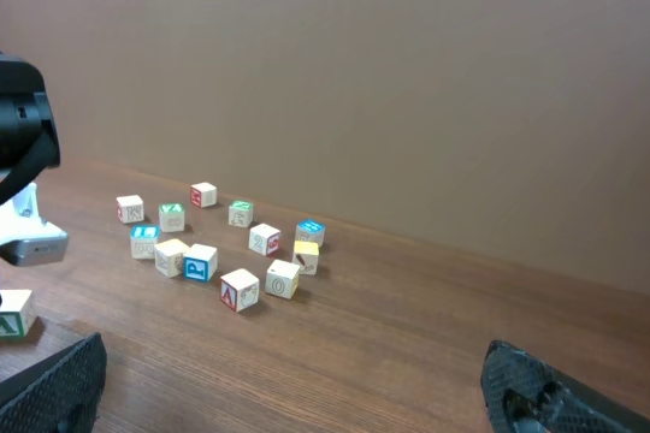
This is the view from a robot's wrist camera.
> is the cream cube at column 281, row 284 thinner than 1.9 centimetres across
No.
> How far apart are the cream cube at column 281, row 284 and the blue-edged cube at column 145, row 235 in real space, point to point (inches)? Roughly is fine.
7 inches.
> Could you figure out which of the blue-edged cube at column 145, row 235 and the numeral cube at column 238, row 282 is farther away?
The blue-edged cube.
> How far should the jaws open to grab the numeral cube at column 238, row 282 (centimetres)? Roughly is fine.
4 centimetres.
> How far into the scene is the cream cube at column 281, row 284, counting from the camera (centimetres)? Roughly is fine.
43 centimetres.
